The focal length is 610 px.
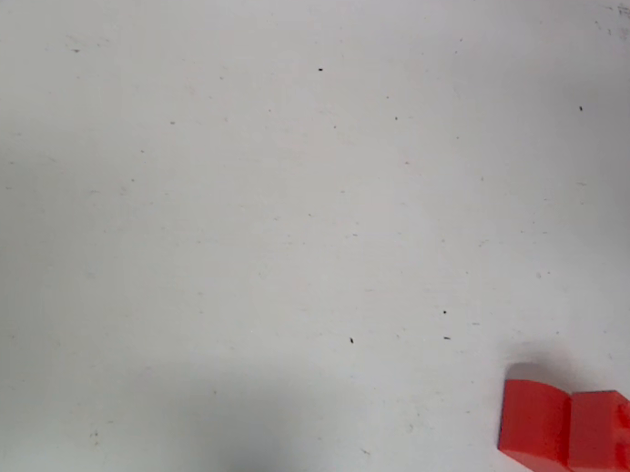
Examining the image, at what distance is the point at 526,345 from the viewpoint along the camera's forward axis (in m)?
0.331

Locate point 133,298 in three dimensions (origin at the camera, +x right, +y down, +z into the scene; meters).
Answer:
(-0.069, 0.022, 0.222)

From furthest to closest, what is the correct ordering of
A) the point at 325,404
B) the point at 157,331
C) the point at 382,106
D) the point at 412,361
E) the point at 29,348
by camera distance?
the point at 382,106, the point at 412,361, the point at 325,404, the point at 157,331, the point at 29,348

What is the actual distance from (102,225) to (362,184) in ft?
0.430

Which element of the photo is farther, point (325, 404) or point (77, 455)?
point (325, 404)

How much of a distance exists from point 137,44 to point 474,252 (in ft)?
0.635

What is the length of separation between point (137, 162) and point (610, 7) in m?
0.410

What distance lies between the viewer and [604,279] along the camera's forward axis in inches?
15.09

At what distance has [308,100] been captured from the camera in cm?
29.9

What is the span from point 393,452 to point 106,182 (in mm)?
157

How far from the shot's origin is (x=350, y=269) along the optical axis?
28.3 centimetres

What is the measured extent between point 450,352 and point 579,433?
5.9 centimetres

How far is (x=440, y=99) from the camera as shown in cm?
35.3

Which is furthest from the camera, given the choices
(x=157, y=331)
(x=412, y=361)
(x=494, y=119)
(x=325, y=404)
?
(x=494, y=119)

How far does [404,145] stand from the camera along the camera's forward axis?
326mm

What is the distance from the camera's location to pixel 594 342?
14.23 inches

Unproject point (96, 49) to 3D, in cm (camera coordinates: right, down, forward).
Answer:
(-9.3, -7.4, 24.1)

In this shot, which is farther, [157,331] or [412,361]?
[412,361]

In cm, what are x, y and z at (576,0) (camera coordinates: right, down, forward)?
(18.4, -16.2, 47.2)

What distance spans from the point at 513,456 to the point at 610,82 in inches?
10.78

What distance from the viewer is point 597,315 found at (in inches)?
14.61

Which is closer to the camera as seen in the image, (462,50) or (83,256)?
(83,256)

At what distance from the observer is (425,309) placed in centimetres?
30.1
